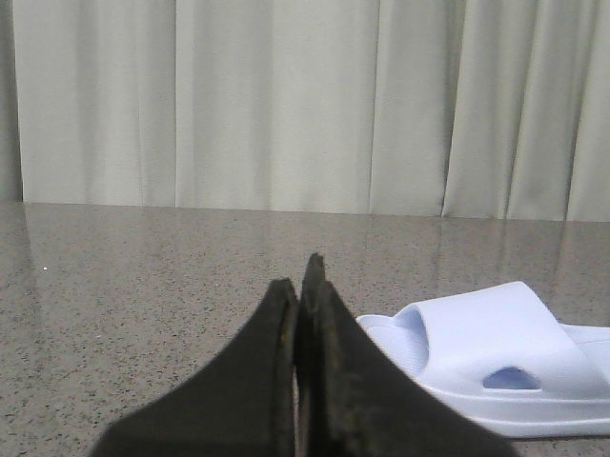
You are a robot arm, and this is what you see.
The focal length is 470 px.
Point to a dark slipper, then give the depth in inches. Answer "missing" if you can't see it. missing
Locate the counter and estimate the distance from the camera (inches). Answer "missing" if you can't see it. 144,287, 18 inches
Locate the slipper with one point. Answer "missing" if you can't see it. 496,366
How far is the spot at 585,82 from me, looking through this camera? ~28 inches
